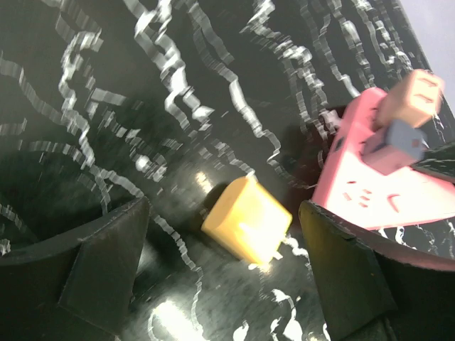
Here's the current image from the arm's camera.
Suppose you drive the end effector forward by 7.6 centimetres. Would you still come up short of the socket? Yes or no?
no

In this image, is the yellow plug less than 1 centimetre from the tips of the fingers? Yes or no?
no

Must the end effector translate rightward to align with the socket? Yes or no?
yes

